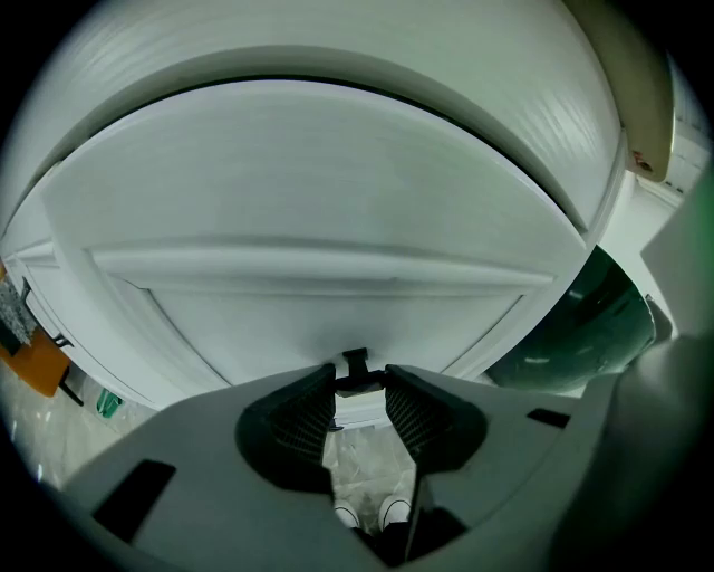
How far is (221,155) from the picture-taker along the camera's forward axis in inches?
1.20

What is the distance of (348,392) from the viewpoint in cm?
8.8

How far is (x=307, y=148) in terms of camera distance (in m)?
0.035

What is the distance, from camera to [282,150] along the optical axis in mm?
34

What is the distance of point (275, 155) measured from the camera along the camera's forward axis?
0.111ft

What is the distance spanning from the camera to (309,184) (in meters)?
0.042

